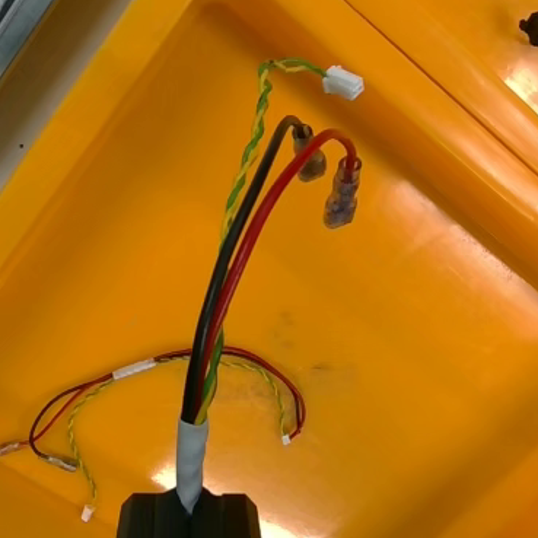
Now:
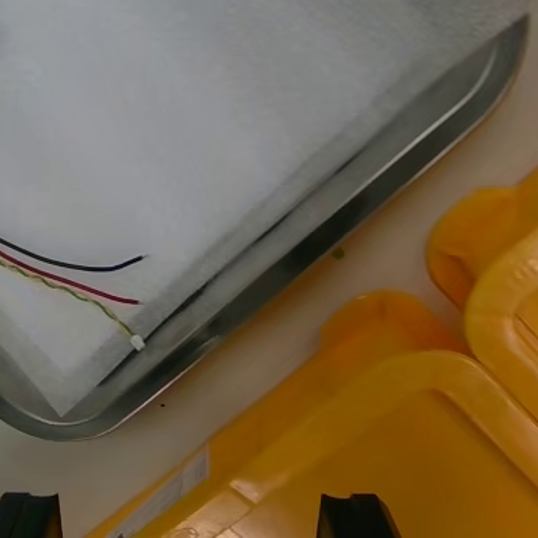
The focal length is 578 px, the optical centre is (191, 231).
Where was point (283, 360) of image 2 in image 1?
hidden
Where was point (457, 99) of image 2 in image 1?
out of view
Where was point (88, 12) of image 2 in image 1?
out of view
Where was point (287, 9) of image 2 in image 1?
out of view
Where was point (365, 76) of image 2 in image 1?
out of view
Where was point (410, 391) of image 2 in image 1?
out of view
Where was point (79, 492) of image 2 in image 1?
out of view
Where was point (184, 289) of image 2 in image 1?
out of view
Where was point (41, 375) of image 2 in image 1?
out of view
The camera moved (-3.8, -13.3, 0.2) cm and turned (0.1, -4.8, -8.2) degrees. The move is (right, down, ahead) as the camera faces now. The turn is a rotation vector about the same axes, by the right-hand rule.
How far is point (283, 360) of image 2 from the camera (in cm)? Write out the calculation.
In image 1: hidden, so can't triangulate
Depth: about 26.1 cm
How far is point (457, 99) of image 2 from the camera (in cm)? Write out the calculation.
In image 1: out of view, so can't triangulate
Depth: about 19.0 cm
